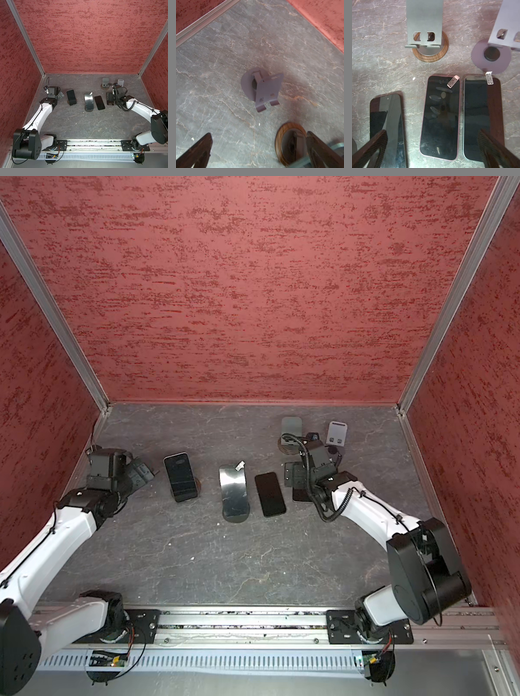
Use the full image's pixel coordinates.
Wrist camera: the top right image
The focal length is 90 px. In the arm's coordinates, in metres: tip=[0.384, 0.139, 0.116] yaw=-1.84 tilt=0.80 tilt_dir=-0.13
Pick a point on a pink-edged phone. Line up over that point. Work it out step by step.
Pink-edged phone: pixel (441, 116)
Going straight down, the gripper lands at: (437, 125)
Error right in the image ~ 0.008 m
Error up in the image ~ 0.017 m
Image right, in the arm's axes = (cos(yaw), sin(yaw)) = (cos(-1.84), sin(-1.84)) = (-0.266, -0.964)
Image up, in the arm's axes = (-sin(yaw), cos(yaw)) = (0.964, -0.266)
Move = error right * image right + error up * image up = 0.008 * (-0.266, -0.964) + 0.017 * (0.964, -0.266) = (0.014, -0.012) m
New position = tip + move = (0.384, 0.139) + (0.014, -0.012) = (0.398, 0.127) m
Length of the move = sqrt(0.014**2 + (-0.012)**2) = 0.018 m
Lined up before moving (within 0.02 m)? 0.018 < 0.02, so yes
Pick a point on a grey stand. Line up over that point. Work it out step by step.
Grey stand: pixel (426, 36)
Going straight down, the gripper lands at: (437, 125)
Error right in the image ~ -0.013 m
Error up in the image ~ 0.152 m
Image right, in the arm's axes = (cos(yaw), sin(yaw)) = (cos(-1.84), sin(-1.84)) = (-0.266, -0.964)
Image up, in the arm's axes = (-sin(yaw), cos(yaw)) = (0.964, -0.266)
Move = error right * image right + error up * image up = -0.013 * (-0.266, -0.964) + 0.152 * (0.964, -0.266) = (0.150, -0.028) m
New position = tip + move = (0.384, 0.139) + (0.150, -0.028) = (0.534, 0.111) m
Length of the move = sqrt(0.150**2 + (-0.028)**2) = 0.153 m
Lined up before moving (within 0.02 m)? 0.153 >= 0.02, so no
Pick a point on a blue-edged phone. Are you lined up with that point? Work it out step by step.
Blue-edged phone: pixel (481, 116)
Going straight down, the gripper lands at: (437, 125)
Error right in the image ~ 0.085 m
Error up in the image ~ 0.016 m
Image right, in the arm's axes = (cos(yaw), sin(yaw)) = (cos(-1.84), sin(-1.84)) = (-0.266, -0.964)
Image up, in the arm's axes = (-sin(yaw), cos(yaw)) = (0.964, -0.266)
Move = error right * image right + error up * image up = 0.085 * (-0.266, -0.964) + 0.016 * (0.964, -0.266) = (-0.007, -0.086) m
New position = tip + move = (0.384, 0.139) + (-0.007, -0.086) = (0.377, 0.053) m
Length of the move = sqrt((-0.007)**2 + (-0.086)**2) = 0.086 m
Lined up (within 0.02 m)? 0.086 >= 0.02, so no
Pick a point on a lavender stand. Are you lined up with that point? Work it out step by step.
Lavender stand: pixel (513, 29)
Going straight down, the gripper lands at: (437, 125)
Error right in the image ~ 0.131 m
Error up in the image ~ 0.139 m
Image right, in the arm's axes = (cos(yaw), sin(yaw)) = (cos(-1.84), sin(-1.84)) = (-0.266, -0.964)
Image up, in the arm's axes = (-sin(yaw), cos(yaw)) = (0.964, -0.266)
Move = error right * image right + error up * image up = 0.131 * (-0.266, -0.964) + 0.139 * (0.964, -0.266) = (0.099, -0.163) m
New position = tip + move = (0.384, 0.139) + (0.099, -0.163) = (0.483, -0.024) m
Length of the move = sqrt(0.099**2 + (-0.163)**2) = 0.191 m
Lined up (within 0.02 m)? 0.191 >= 0.02, so no
